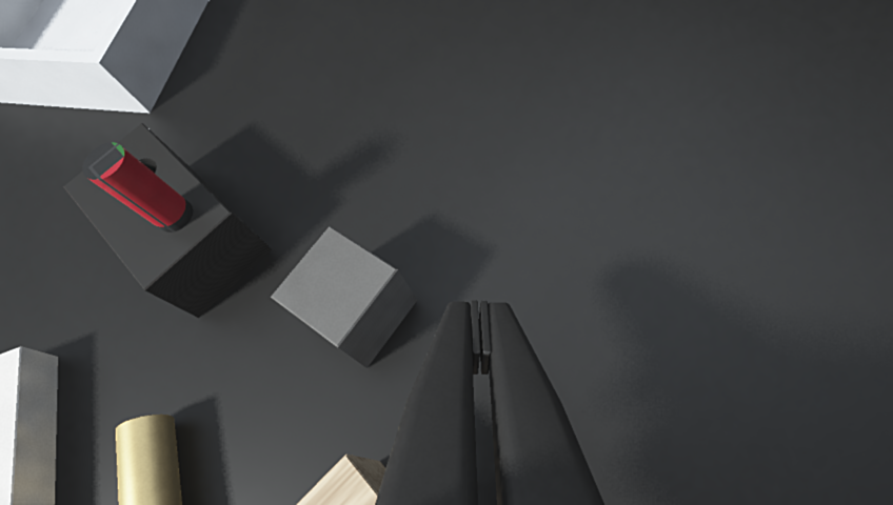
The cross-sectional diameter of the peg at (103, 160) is 1.4 cm.
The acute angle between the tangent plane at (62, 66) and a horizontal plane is 89°.
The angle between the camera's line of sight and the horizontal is 64°.
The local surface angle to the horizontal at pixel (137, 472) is 14°.
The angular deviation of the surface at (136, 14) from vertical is 0°.
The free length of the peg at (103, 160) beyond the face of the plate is 3.6 cm.
